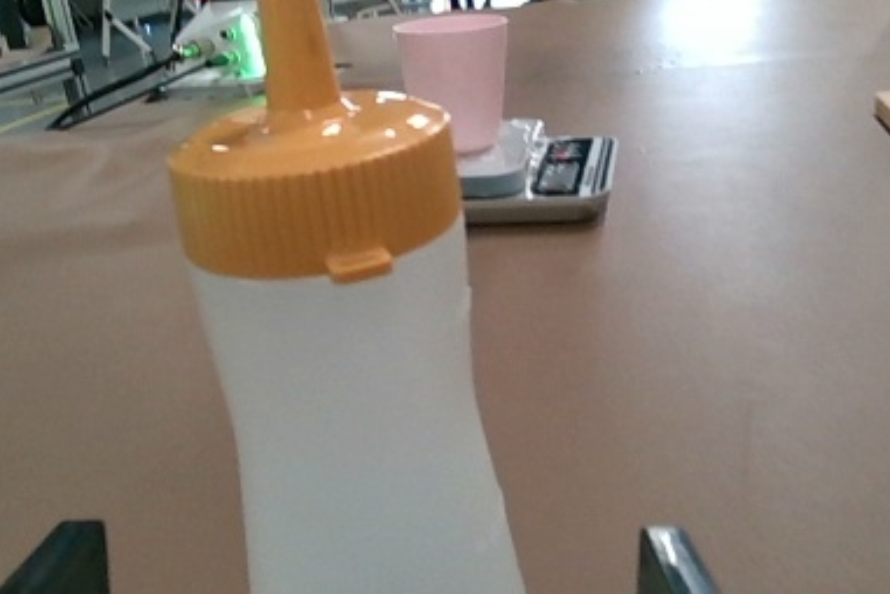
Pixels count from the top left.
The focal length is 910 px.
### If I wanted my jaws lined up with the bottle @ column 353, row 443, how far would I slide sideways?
Left by 3 mm

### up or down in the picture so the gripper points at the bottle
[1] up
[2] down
1

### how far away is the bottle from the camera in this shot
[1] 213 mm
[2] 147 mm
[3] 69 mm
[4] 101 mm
2

